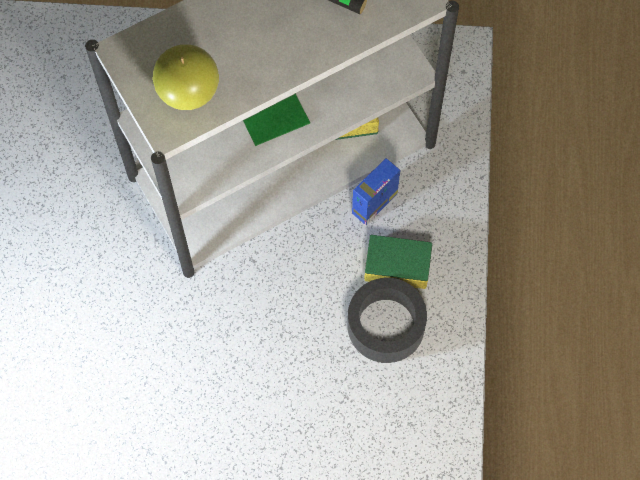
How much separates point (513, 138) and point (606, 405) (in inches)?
23.37

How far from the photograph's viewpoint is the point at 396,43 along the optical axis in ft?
6.096

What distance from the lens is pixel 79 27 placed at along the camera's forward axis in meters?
2.098

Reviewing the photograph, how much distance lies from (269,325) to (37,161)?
423mm

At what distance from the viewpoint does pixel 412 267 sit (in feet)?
6.279

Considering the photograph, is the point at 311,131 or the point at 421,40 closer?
the point at 311,131

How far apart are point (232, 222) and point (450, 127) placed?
0.352 m

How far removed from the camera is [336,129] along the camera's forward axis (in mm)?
1812

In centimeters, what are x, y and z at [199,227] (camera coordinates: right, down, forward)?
(-17.0, -1.8, 196.2)

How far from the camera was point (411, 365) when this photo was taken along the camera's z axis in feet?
6.243

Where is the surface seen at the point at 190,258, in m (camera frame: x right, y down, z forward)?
(-0.177, 0.025, 1.896)

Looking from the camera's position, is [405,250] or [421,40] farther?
[421,40]

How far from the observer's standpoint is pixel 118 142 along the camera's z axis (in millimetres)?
1881

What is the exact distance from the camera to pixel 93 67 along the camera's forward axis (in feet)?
5.527

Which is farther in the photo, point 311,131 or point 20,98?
point 20,98

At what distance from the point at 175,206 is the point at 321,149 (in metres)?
0.351

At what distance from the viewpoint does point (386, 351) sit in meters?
1.860
